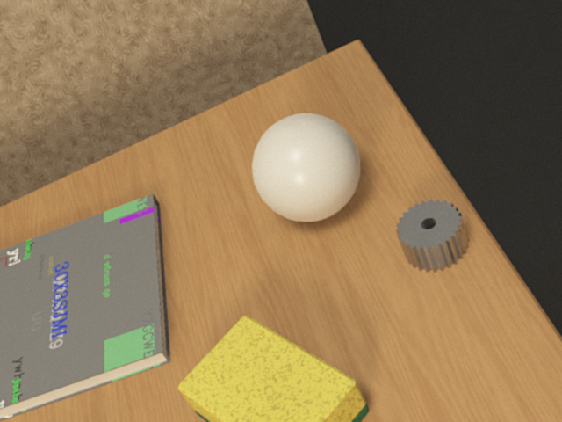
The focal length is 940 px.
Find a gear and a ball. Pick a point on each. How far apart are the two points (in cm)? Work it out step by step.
Gear: at (433, 236), depth ~ 52.4 cm
Ball: at (306, 167), depth ~ 54.7 cm
Offset in the image plane ~ 8.1 cm
Depth offset = 54.7 - 52.4 = 2.3 cm
Total distance = sqrt(offset in the image plane**2 + depth offset**2) = sqrt(8.1**2 + 2.3**2) = 8.4 cm
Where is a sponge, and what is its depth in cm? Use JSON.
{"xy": [269, 381], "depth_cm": 48.2}
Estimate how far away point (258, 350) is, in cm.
49.9
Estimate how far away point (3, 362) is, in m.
0.585
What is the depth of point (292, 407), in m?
0.467
